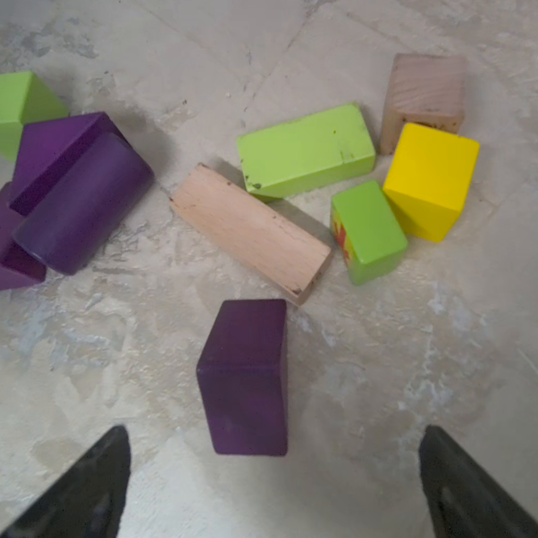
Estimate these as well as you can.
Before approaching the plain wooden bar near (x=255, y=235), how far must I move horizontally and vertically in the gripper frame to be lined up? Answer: Left: 1.0 cm, up: 2.7 cm
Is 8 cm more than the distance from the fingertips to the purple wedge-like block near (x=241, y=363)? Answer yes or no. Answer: Yes
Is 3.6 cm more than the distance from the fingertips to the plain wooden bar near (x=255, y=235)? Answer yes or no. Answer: No
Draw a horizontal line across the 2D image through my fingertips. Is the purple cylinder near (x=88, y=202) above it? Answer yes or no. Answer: Yes
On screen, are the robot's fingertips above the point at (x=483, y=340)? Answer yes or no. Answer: No
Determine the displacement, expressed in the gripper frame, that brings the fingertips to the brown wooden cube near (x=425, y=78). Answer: Right: 6.2 cm, up: 8.3 cm, forward: 10.1 cm
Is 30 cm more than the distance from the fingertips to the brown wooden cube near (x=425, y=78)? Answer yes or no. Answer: Yes
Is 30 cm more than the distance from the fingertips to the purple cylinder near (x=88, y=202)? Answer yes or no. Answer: Yes
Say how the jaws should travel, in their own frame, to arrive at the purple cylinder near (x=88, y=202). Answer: Left: 8.4 cm, up: 3.7 cm, forward: 8.5 cm
